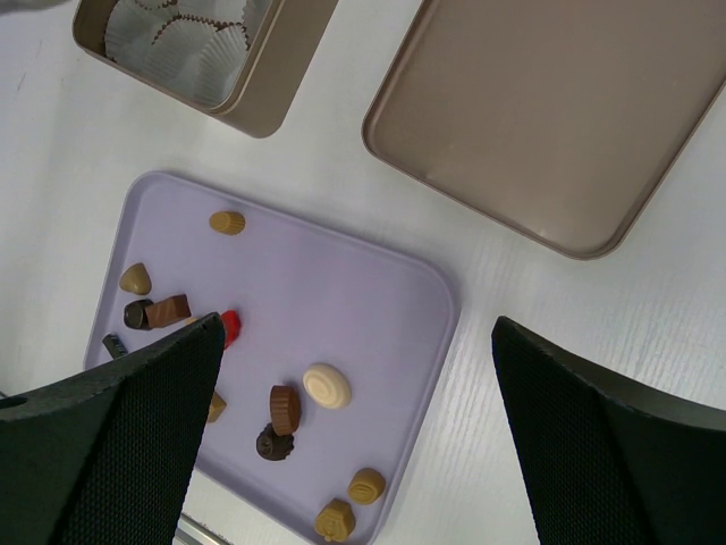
Check: the brown block at (170, 311) lies to the left of the end effector?

Yes.

How much space is there between your fingertips and the chocolate at (273, 447)? Reply in plain English.

About 8.6 inches.

Approach-axis distance from fingertips to the brown block at (170, 311), please. Reply in plain English.

The brown block at (170, 311) is 5.0 inches ahead.

